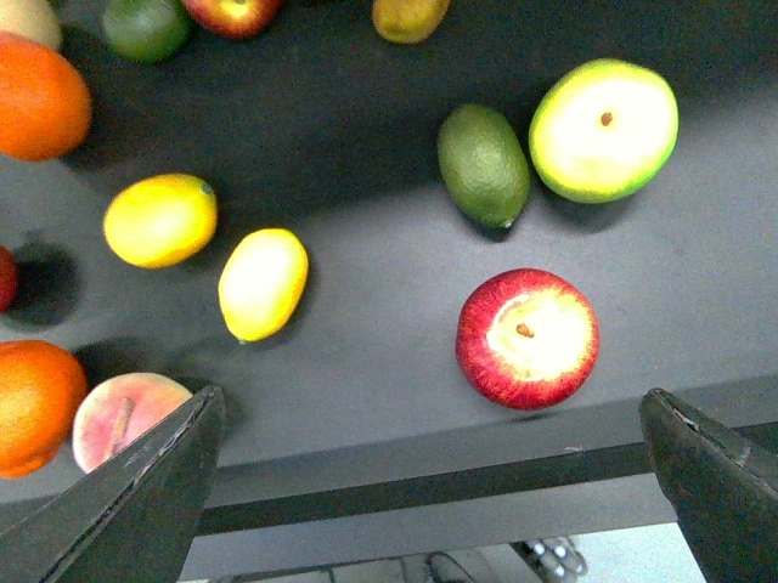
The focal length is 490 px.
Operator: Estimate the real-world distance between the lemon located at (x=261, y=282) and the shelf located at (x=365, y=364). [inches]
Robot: ~3.7 inches
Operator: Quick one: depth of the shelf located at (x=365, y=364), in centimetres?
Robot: ~34.9 centimetres
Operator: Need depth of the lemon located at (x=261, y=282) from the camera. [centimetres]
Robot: ~32.7 centimetres
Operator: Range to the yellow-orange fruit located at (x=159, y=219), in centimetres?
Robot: ~34.9 centimetres
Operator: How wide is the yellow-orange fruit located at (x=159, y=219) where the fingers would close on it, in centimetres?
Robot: ~8.5 centimetres
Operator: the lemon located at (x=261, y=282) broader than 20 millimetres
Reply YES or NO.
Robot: YES
